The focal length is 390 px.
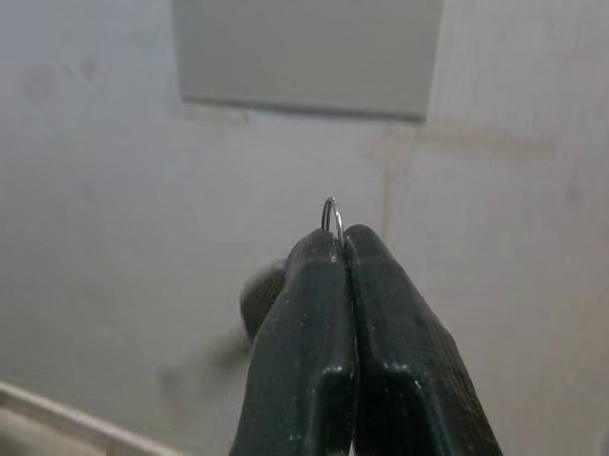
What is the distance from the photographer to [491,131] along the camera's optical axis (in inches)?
15.04

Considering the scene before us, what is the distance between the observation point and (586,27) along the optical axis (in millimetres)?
328

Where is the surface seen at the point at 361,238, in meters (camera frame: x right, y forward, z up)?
(0.012, 0.085, -0.003)

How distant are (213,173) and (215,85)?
0.112 metres

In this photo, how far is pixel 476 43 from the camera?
1.178 feet

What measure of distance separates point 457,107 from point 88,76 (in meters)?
0.486

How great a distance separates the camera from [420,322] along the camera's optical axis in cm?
6.2

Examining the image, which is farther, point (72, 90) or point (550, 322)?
point (72, 90)

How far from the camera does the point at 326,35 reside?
401mm

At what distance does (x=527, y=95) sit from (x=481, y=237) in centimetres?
15.0

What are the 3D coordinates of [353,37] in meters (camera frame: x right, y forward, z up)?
(0.050, 0.393, 0.190)

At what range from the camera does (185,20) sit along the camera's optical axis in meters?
0.453

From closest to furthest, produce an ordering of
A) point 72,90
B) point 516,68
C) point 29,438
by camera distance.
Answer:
point 516,68 < point 72,90 < point 29,438

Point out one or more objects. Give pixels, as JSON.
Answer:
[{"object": "key ring", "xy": [331, 216]}]

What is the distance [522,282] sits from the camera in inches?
16.68

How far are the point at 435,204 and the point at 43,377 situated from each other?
0.931m

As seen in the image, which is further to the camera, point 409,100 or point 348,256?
point 409,100

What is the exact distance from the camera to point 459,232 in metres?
0.428
